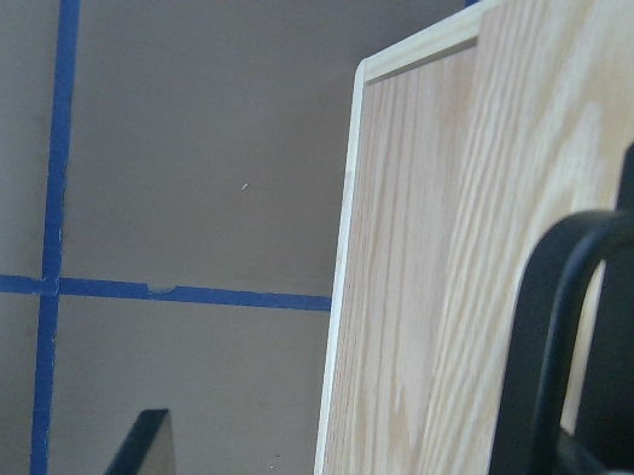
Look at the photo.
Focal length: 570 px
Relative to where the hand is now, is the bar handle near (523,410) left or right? Right for the bar handle near (523,410).
